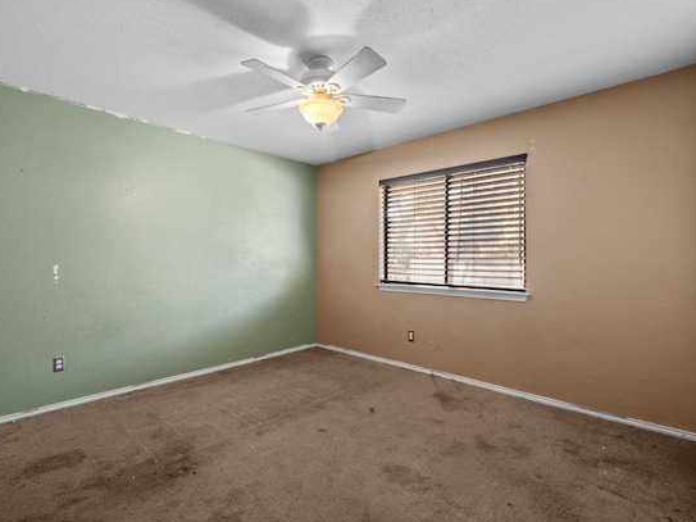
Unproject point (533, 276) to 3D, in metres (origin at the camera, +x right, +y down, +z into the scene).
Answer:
(1.56, 0.13, 3.22)

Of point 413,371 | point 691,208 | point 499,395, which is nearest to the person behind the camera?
point 691,208

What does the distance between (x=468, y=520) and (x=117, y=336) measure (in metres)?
3.02

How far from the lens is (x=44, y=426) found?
253cm

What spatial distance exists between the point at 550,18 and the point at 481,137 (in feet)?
4.91

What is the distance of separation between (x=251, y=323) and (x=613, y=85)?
12.8 feet

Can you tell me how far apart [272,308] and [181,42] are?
2.97 meters

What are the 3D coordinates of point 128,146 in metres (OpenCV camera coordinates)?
(-1.95, -1.01, 3.25)

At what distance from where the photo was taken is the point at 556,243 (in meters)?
3.09

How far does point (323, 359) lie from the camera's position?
434 centimetres

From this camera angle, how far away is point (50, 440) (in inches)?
92.1

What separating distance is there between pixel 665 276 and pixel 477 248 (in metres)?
1.36

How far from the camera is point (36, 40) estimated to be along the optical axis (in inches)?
83.0

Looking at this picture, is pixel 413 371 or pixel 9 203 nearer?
pixel 9 203

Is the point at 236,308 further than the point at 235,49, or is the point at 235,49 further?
the point at 236,308

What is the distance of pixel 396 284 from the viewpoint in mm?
4230

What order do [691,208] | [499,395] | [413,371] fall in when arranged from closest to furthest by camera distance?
[691,208] → [499,395] → [413,371]

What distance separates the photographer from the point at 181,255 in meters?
3.64

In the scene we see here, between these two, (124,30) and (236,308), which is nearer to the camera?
(124,30)

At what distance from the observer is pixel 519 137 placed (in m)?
3.30

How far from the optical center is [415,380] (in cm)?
366

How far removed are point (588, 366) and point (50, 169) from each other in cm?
442

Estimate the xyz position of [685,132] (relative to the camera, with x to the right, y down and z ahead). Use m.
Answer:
(2.20, -0.84, 2.57)
